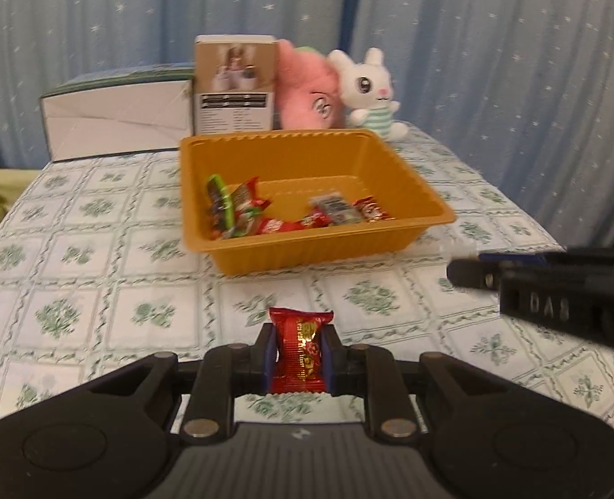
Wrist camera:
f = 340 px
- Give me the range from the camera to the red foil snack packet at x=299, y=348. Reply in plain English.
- 5.4 inches.
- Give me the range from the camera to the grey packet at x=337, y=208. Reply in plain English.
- 15.2 inches.
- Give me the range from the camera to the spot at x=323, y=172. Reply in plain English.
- 18.6 inches.
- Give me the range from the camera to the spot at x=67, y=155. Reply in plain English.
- 18.0 inches.
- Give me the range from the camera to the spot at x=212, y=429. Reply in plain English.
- 2.3 inches.
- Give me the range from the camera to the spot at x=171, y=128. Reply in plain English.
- 19.5 inches.
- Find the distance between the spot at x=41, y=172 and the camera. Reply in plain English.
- It's about 17.1 inches away.
